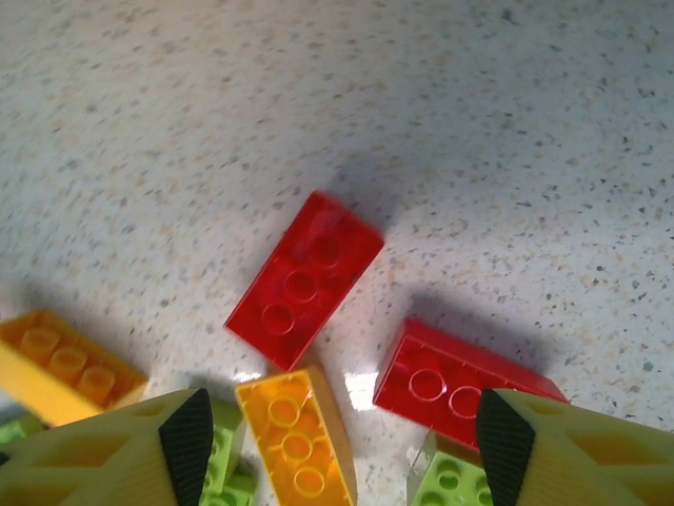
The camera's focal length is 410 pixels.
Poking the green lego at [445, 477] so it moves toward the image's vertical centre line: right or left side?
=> Right.
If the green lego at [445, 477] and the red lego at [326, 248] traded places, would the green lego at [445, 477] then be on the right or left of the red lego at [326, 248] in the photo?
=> Left.
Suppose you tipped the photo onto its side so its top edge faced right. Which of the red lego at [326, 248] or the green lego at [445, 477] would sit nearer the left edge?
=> The green lego.
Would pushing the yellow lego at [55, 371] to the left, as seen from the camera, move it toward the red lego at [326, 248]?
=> No.
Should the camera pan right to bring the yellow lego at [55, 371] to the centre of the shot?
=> No.
